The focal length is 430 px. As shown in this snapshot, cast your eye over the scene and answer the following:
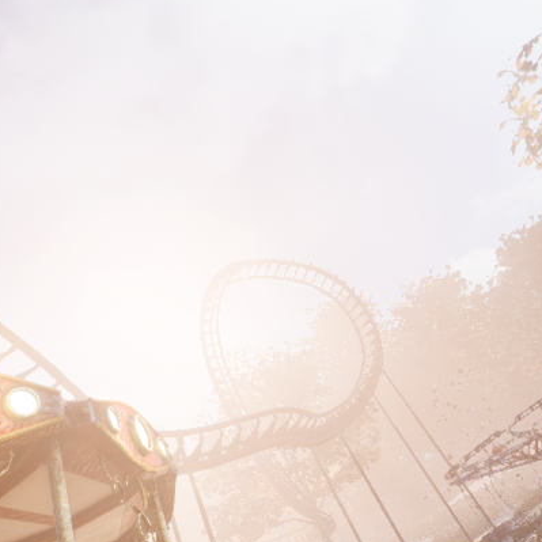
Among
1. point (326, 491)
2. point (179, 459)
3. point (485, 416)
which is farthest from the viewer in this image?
point (485, 416)

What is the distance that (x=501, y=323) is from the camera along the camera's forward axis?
78.9m

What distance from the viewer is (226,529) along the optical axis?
33.3 metres

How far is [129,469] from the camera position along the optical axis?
4.12m

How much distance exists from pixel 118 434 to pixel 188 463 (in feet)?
45.0

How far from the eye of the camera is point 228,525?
112ft

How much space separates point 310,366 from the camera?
38.2m

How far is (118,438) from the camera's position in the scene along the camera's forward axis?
3984 millimetres

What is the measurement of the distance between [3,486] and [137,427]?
45.5 inches

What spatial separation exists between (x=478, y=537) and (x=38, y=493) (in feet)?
144

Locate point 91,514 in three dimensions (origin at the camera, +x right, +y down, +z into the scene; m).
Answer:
(-1.88, 2.52, 4.84)

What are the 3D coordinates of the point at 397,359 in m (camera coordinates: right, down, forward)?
(22.80, 15.38, 79.58)

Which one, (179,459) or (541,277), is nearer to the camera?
(179,459)

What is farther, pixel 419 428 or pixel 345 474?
pixel 419 428

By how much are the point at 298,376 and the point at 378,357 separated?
9320 mm

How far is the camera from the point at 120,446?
390 cm

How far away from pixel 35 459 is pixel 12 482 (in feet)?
0.86

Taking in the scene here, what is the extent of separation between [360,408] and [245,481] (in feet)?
38.6

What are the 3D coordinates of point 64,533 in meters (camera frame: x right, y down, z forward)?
(-1.40, 1.77, 3.16)

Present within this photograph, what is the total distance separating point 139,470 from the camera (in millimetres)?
4220

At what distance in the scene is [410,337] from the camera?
7990 cm

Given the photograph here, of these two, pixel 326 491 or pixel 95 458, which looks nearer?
pixel 95 458

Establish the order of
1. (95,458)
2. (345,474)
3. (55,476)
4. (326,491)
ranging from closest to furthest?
(55,476)
(95,458)
(345,474)
(326,491)
